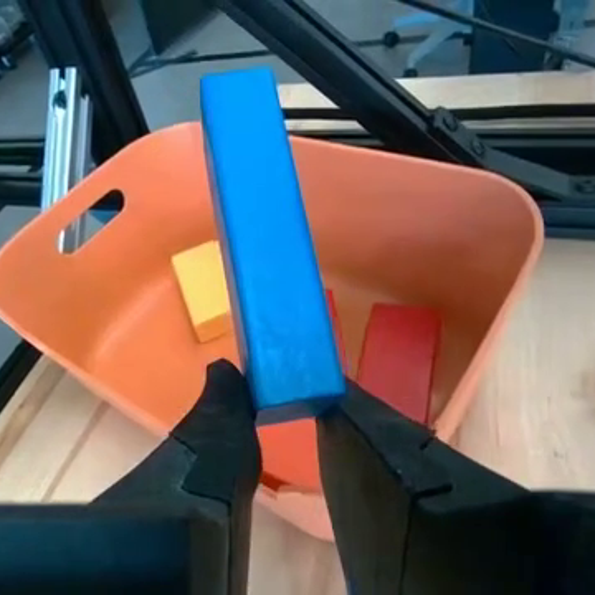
**Question:** If a box is put right beside the red block at column 400, row 341 on its left-hand side in the picture, is it horizontally closer to the blue bar block at column 283, row 328 than the red block at column 400, row 341 is?
A: yes
B: no
**Answer:** A: yes

**Question:** Suppose a cable pulls the red block at column 400, row 341 and the blue bar block at column 283, row 328 toward the lens at the same speed. Does the red block at column 400, row 341 arrive first?
A: no
B: yes
**Answer:** A: no

**Question:** At a constant speed, which of the red block at column 400, row 341 or the blue bar block at column 283, row 328 would the camera reach later if heading straight for it?
A: the blue bar block
B: the red block
**Answer:** B: the red block

